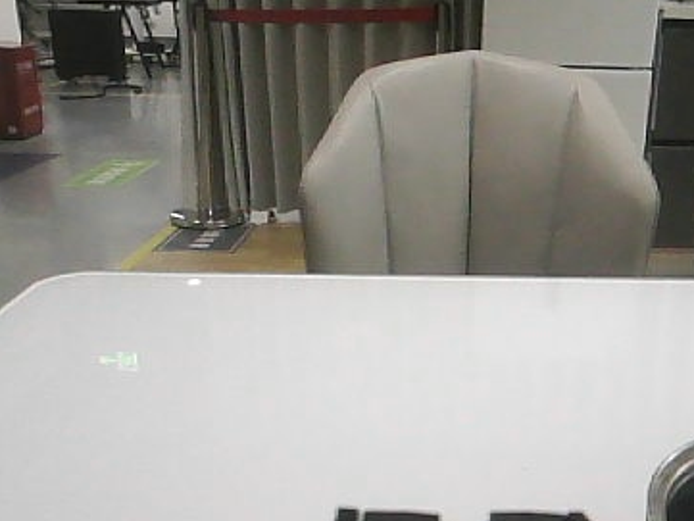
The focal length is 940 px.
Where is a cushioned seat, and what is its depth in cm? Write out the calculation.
Position in the image: (462, 162)
Endpoints: (308, 163), (644, 163)
Size in the image = 644 − 308 = 336 px
Physical size ≈ 44.3 cm
Depth = focal length × physical size ÷ size in the image = 940 × 44.3 ÷ 336 = 123.9 cm
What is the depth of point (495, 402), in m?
0.642
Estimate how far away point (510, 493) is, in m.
0.526
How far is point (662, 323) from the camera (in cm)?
79.6
